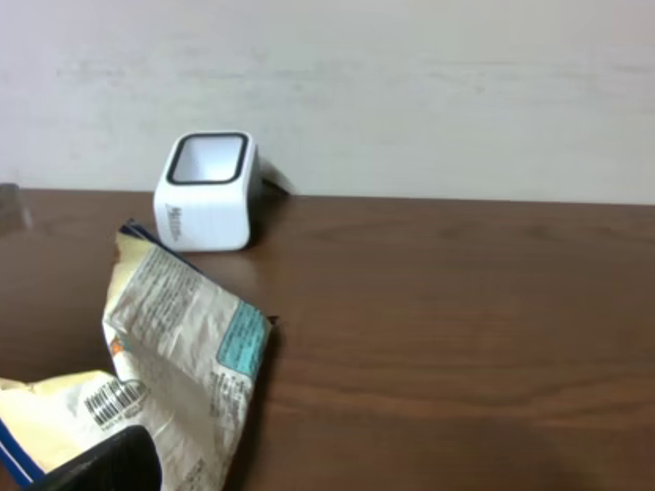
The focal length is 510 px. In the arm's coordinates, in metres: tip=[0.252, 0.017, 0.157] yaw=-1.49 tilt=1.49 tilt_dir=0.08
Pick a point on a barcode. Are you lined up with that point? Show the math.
Barcode: at (104, 402)
Where the gripper would land if lowered vertically: below the image
Offset right in the image ≈ -0.124 m
Offset up in the image ≈ 0.091 m
Image right, in the arm's axes = (cos(yaw), sin(yaw)) = (cos(-1.49), sin(-1.49)) = (0.081, -0.997)
Image up, in the arm's axes = (-sin(yaw), cos(yaw)) = (0.997, 0.081)
Move = offset right · image right + offset up · image up = -0.124 · (0.081, -0.997) + 0.091 · (0.997, 0.081) = (0.081, 0.131) m
Target = tip + move = (0.252, 0.017) + (0.081, 0.131) = (0.333, 0.148) m
Distance to move = √(0.081² + 0.131²) = 0.154 m
Lined up (within 0.02 m)? 0.154 ≥ 0.02, so no
